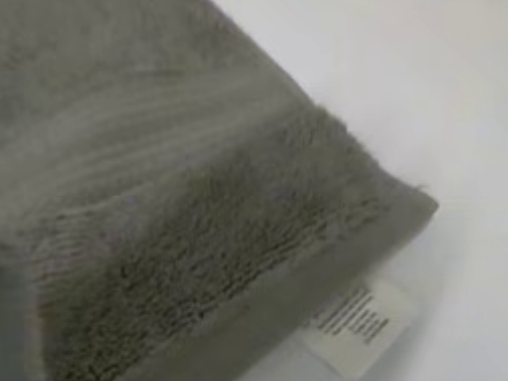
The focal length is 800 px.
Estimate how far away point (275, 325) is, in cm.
24.7
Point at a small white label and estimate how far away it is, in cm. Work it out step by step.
Pixel: (359, 327)
Edge pixels: (339, 304), (387, 348)
Span in pixels = √((387 - 339)² + (348 - 304)²) = 65 px
Real span ≈ 2.1 cm
Distance from the camera = focal length · real span / span in pixels = 800 · 2.1 / 65 = 25.8 cm
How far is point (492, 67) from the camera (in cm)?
47.3
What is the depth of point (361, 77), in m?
0.393
